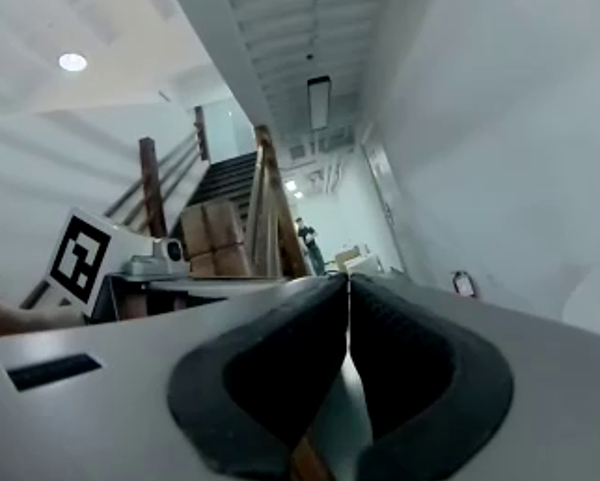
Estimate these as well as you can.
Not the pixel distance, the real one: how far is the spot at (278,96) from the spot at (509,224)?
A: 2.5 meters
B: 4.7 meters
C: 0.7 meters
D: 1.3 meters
A
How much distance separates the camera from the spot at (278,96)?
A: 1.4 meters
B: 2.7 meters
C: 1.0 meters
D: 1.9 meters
B
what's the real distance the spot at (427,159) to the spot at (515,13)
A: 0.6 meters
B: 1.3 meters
B
